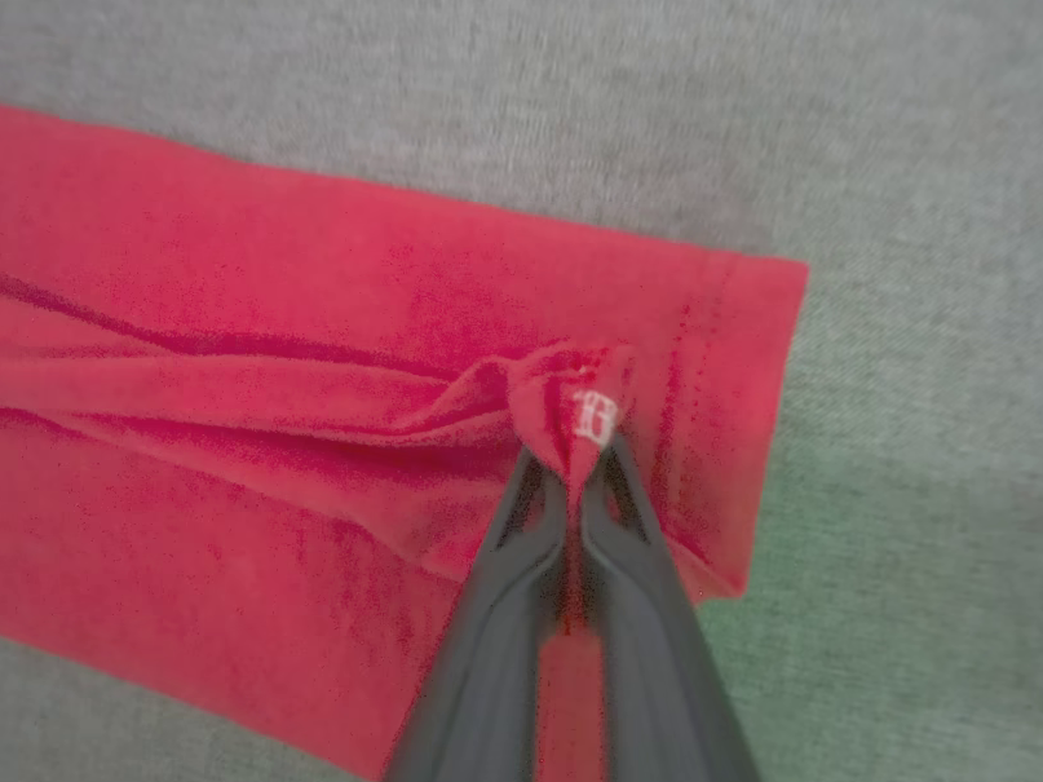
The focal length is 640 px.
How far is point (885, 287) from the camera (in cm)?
13.1
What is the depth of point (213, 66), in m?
0.15
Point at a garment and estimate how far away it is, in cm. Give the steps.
Pixel: (116, 259)
Endpoints: (160, 690), (268, 167)
Span in the image = √((268 - 160)² + (690 - 167)²) = 534 px
Actual span ≈ 11.5 cm
Distance = focal length × actual span / span in the image = 640 × 11.5 / 534 = 13.8 cm
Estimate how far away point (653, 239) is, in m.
0.13
